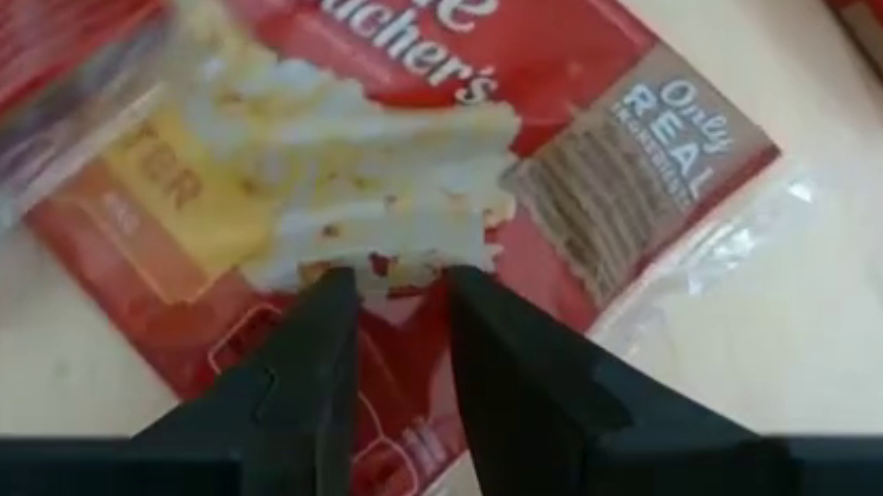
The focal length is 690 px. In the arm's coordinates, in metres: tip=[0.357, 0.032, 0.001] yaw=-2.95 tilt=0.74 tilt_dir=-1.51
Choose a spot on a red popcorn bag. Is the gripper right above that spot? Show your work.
Red popcorn bag: at (422, 115)
Going straight down, the gripper lands at: (402, 295)
Gap right in the picture ≈ 0.003 m
Gap up in the picture ≈ 0.032 m
Picture right, in the arm's axes = (cos(yaw), sin(yaw)) = (cos(-2.95), sin(-2.95)) = (-0.982, -0.190)
Picture up, in the arm's axes = (-sin(yaw), cos(yaw)) = (0.190, -0.982)
Move = gap right × picture right + gap up × picture up = 0.003 × (-0.982, -0.190) + 0.032 × (0.190, -0.982) = (0.003, -0.032) m
Goal = tip + move = (0.357, 0.032) + (0.003, -0.032) = (0.360, 0.000) m
Distance to move = √(0.003² + (-0.032)²) = 0.032 m
Lined up (within 0.02 m)? 0.032 ≥ 0.02, so no
